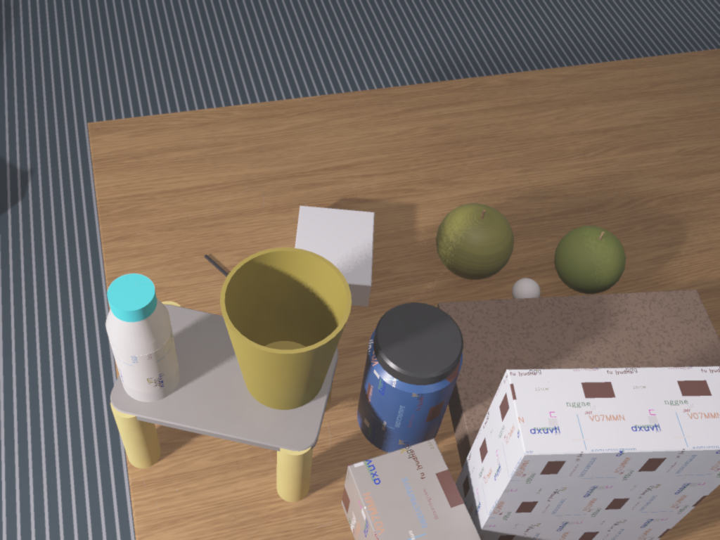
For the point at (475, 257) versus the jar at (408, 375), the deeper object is the point at (475, 257).
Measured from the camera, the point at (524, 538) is 59.4 cm away.
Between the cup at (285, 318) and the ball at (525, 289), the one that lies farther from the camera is the ball.
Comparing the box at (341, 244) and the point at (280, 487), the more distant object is the box at (341, 244).
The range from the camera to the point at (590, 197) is 88.8 cm.
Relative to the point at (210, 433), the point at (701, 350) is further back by 14.1 cm.
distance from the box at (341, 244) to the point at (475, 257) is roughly 12.9 cm
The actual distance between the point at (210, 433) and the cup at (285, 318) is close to 10.1 cm.
